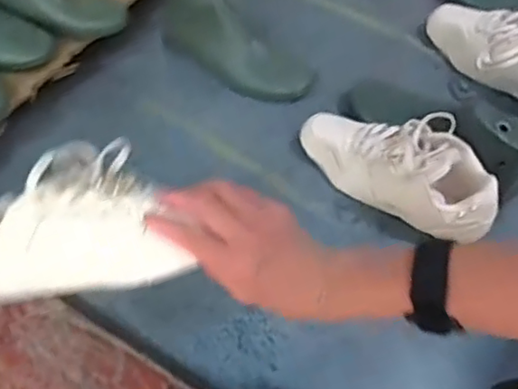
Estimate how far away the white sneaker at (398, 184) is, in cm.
74.4
